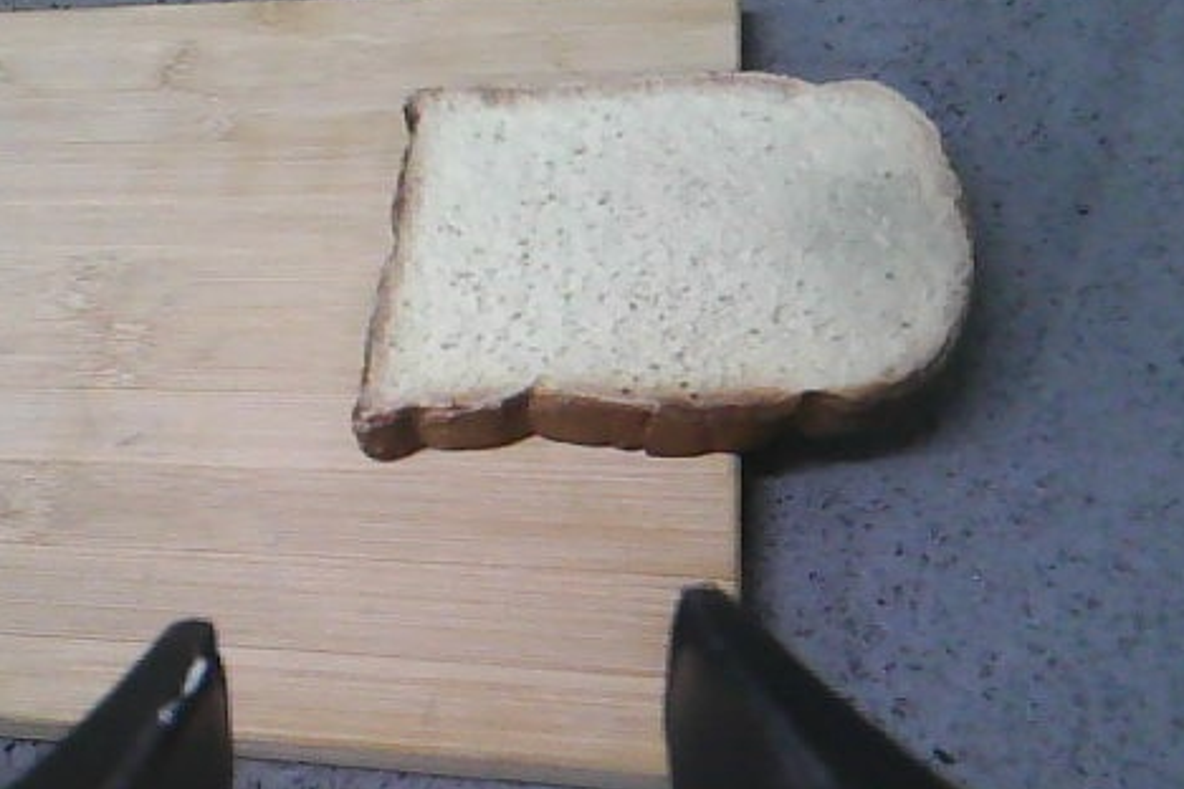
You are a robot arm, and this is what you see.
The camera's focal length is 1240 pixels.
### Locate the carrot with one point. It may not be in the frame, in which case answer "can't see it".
can't see it

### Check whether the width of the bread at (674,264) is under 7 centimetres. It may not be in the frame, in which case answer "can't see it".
No

